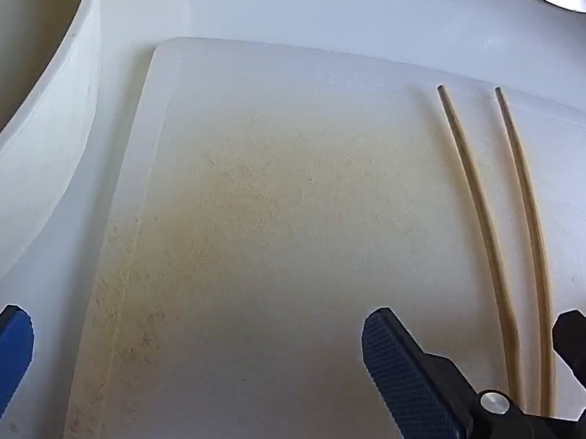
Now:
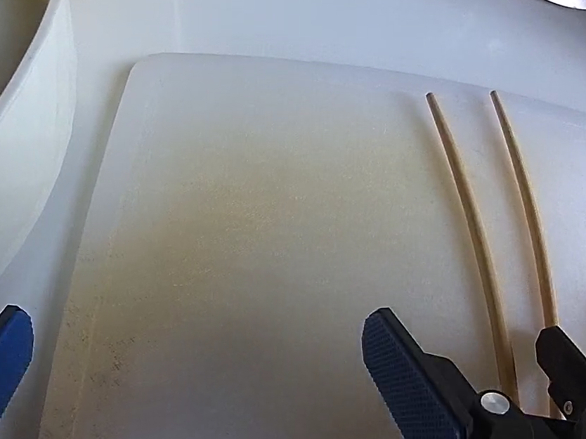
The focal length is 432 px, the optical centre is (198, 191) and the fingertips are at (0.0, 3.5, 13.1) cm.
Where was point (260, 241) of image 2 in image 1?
[280, 221]
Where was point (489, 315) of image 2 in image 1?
[496, 302]
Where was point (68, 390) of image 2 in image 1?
[97, 366]
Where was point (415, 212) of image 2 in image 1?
[424, 197]
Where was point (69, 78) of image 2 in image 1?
[96, 58]
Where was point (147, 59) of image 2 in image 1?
[168, 42]
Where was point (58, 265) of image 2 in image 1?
[82, 242]
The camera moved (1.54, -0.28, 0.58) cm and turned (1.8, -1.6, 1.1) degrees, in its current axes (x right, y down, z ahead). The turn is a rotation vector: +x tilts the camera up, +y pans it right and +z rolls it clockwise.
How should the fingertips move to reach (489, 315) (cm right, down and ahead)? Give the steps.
In image 1: (496, 302)
Lens distortion: too large to triangulate
Depth by eye: about 13.7 cm
Right of the camera: about 11.5 cm
Down from the camera: about 4.9 cm
Offset = (right, down, depth) - fingertips = (11.5, 4.9, 13.7) - (0.0, 3.5, 13.1) = (11.5, 1.4, 0.6) cm
Between the fingers? no
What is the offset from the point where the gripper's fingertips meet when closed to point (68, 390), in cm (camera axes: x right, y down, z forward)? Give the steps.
In image 1: (97, 366)
Lens distortion: too large to triangulate
Depth by eye: about 14.0 cm
Right of the camera: about -4.7 cm
Down from the camera: about 7.2 cm
Offset = (right, down, depth) - fingertips = (-4.7, 7.2, 14.0) - (0.0, 3.5, 13.1) = (-4.7, 3.7, 0.9) cm
Between the fingers? no
